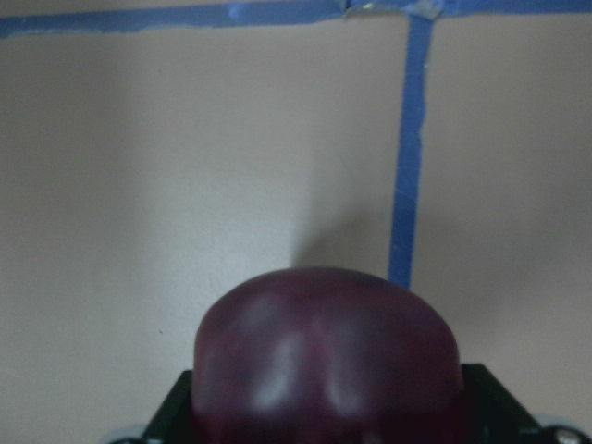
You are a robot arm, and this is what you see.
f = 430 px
how far between the spot at pixel <472, 212> and the spot at pixel <279, 343>
A) 53 mm B) 96 mm

B

What's the distance to the spot at pixel <384, 393> from the camera position?
A) 128 mm B) 67 mm

A

Between the spot at pixel <163, 422> and the spot at pixel <241, 93>, how much farther out is the latter?
A) 35 mm B) 73 mm C) 17 mm

B

Depth reading at the spot at pixel <279, 343>?
A) 197 mm B) 133 mm

B

The spot at pixel <472, 212> is how far from the camera?
A) 174 mm B) 334 mm

A

Depth to the spot at pixel <227, 362>, please.
A) 131 mm B) 192 mm

A

